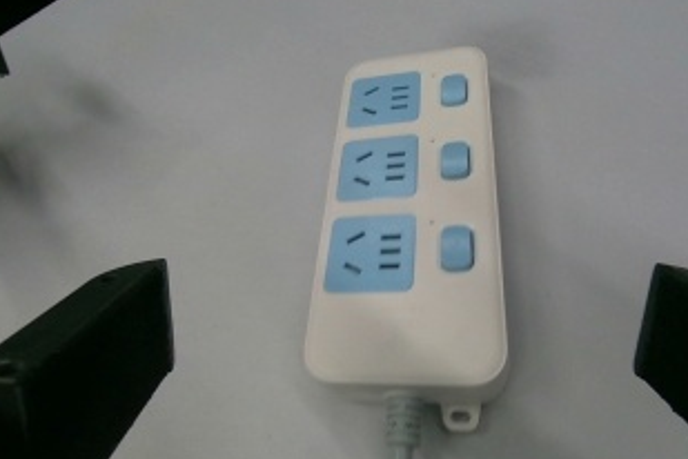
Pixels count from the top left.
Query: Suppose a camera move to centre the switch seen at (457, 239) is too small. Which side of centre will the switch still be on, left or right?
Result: right
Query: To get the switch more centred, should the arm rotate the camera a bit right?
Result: yes
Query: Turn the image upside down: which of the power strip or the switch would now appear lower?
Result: the switch
